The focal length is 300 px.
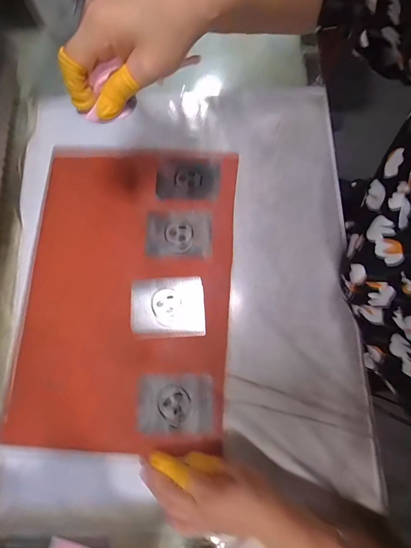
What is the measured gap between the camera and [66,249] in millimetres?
410

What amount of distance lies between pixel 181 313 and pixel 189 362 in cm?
6.0

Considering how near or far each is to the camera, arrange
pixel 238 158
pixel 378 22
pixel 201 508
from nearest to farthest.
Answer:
pixel 378 22, pixel 201 508, pixel 238 158

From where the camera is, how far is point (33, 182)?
0.428 m

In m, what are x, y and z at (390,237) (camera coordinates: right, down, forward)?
(0.147, -0.029, 0.238)

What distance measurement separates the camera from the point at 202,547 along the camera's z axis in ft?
1.042

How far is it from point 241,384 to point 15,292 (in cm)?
31.7

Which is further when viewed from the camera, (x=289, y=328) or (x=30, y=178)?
(x=30, y=178)

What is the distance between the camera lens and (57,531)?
33.4 centimetres

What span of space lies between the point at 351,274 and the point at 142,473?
30.9 centimetres

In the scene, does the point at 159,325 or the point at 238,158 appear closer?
the point at 159,325

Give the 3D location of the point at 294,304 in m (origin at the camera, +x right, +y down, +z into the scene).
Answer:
(0.111, 0.038, 0.371)

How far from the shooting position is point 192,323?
1.216 feet

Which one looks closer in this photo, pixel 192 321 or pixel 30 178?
pixel 192 321

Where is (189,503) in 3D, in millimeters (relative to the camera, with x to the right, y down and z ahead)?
(-16, 227, 296)

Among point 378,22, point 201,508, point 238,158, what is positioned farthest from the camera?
point 238,158

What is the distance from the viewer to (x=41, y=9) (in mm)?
436

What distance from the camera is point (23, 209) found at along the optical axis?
42.2 centimetres

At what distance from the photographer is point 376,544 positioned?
0.970ft

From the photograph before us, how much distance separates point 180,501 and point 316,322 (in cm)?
24.2

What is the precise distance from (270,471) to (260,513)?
48 mm

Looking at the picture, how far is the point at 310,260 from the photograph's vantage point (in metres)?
0.384

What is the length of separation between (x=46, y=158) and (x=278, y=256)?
0.357 m
